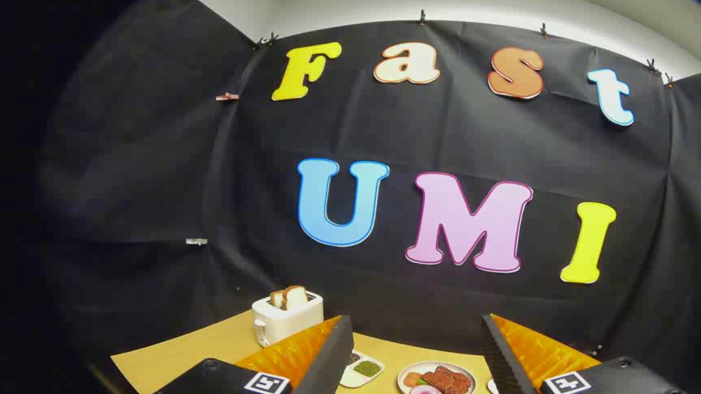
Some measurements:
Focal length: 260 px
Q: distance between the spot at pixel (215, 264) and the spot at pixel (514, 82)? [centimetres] 149.1
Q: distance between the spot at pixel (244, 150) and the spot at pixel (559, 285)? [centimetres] 134.1
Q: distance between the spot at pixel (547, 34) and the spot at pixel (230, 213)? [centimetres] 155.9
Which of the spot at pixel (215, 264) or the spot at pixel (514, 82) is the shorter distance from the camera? spot at pixel (514, 82)
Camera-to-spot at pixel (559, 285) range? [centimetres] 58.1
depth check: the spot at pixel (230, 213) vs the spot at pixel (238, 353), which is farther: spot at pixel (230, 213)
